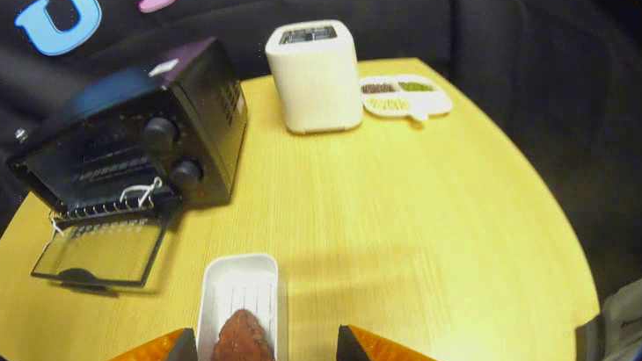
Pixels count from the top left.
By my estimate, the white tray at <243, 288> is 10.1 in from the camera.
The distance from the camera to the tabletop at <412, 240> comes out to 11.7 in.
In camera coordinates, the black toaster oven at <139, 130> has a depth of 9.9 in.
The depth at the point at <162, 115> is 9.9 in.
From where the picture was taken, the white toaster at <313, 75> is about 14.4 in away.
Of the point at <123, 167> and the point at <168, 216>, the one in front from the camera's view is the point at <168, 216>.
